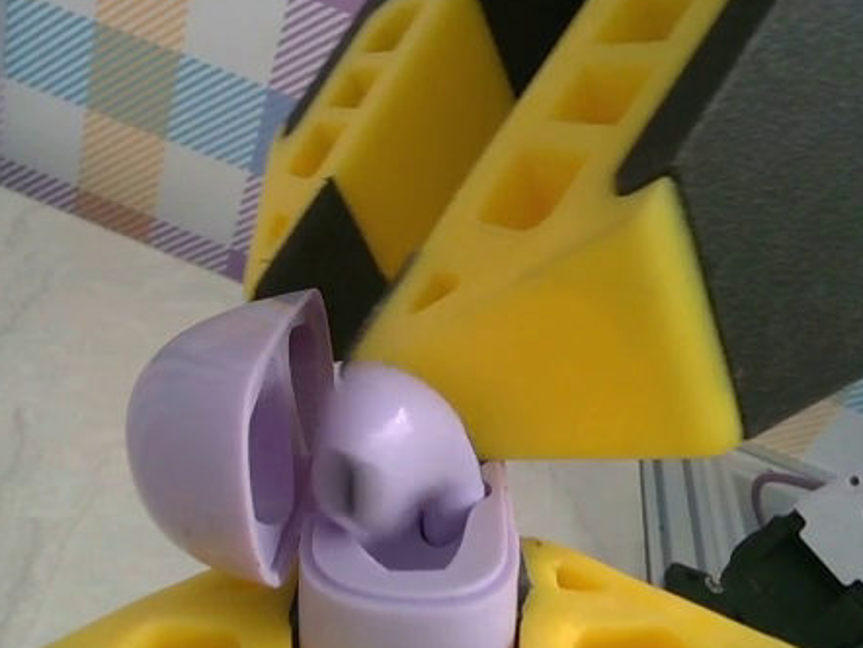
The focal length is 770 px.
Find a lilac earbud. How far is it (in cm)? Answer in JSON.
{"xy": [385, 463], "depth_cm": 6.7}
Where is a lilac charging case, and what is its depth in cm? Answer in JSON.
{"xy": [405, 621], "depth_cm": 6.0}
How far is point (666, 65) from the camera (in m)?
0.073
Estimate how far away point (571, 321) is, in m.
0.074
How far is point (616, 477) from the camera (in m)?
0.659
